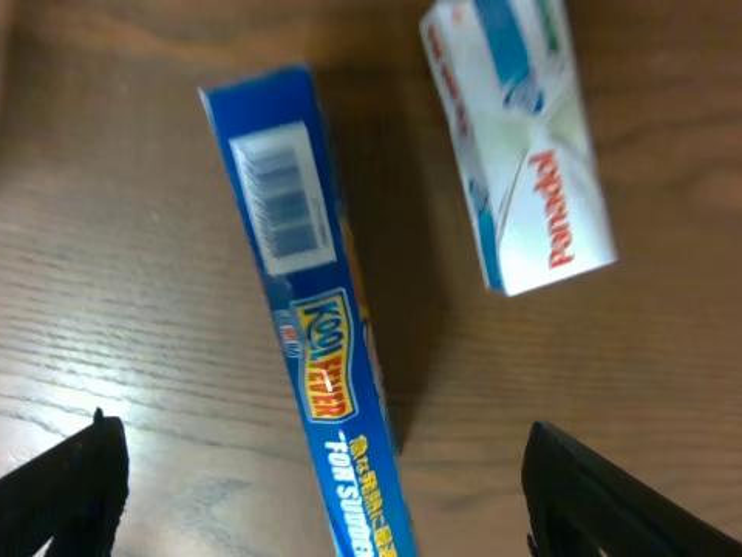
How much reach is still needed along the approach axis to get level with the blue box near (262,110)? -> Approx. 2.2 inches.
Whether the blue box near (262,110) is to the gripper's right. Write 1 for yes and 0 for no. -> 0
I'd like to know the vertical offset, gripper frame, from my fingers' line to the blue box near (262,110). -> 2.3 inches up.
